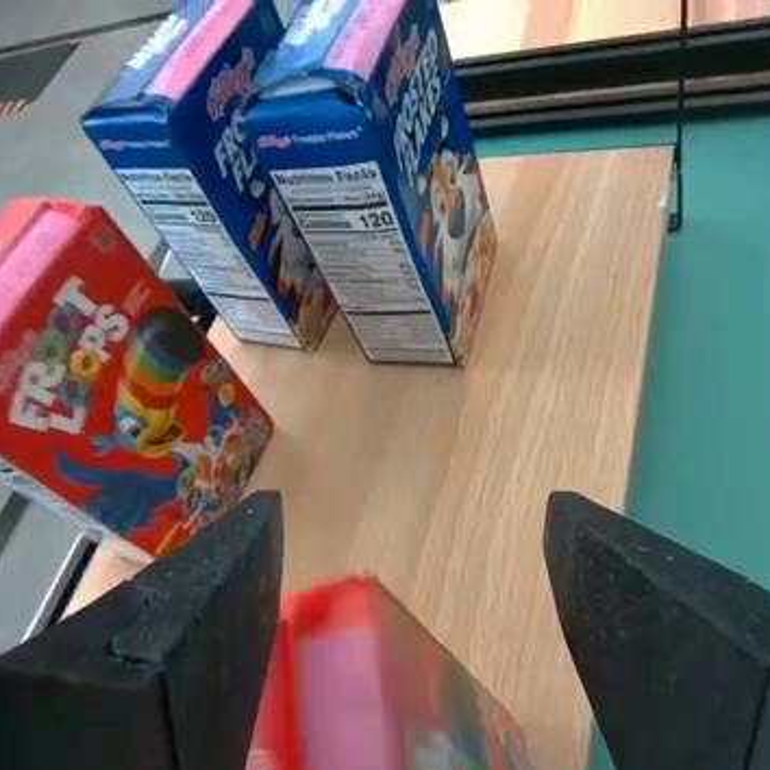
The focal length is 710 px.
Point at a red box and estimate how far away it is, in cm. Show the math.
Location: (53, 368)
Opposite edges: (10, 484), (169, 291)
Size in pixels = sqrt((169 - 10)^2 + (484 - 291)^2) = 250 px
Actual size ≈ 7.5 cm
Depth = focal length * actual size / size in pixels = 710 * 7.5 / 250 = 21.3 cm
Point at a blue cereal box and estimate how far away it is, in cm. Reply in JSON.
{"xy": [357, 116], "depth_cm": 18.9}
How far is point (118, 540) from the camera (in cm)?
23.1
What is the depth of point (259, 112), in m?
0.198
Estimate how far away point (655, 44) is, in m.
0.389
